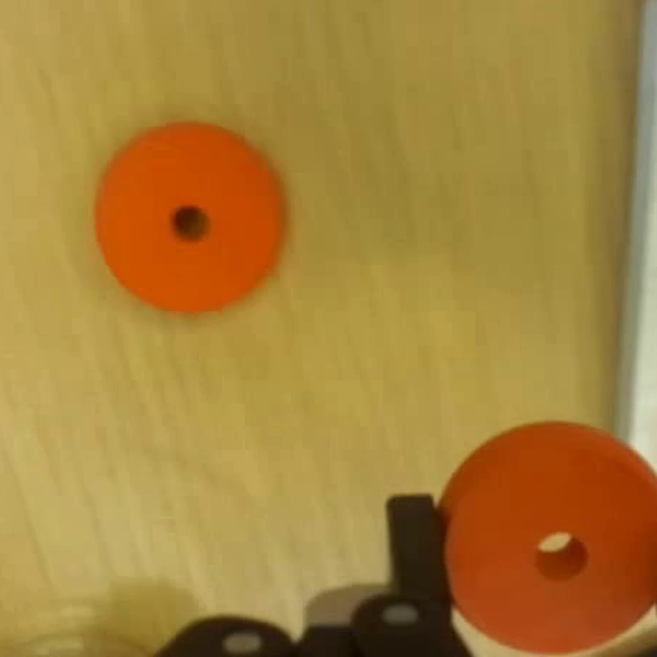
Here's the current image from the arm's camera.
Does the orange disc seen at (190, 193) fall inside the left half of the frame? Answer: yes
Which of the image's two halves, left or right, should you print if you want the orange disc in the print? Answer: left
